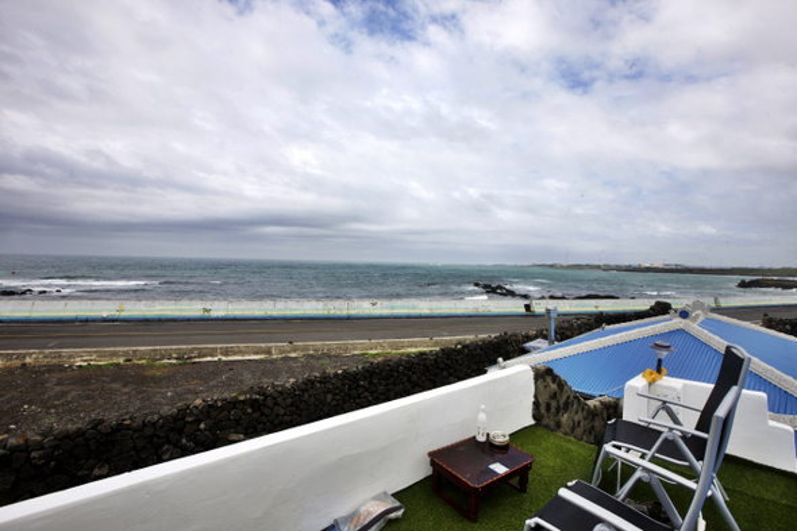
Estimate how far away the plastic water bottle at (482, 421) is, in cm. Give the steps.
Opposite edges: (484, 405), (480, 442)
Physical span ≈ 38.7 cm
Span in the image = sqrt((484 - 480)^2 + (442 - 405)^2) = 37 px
Focal length ≈ 360 px
Depth = focal length * physical span / span in the image = 360 * 38.7 / 37 = 376.5 cm
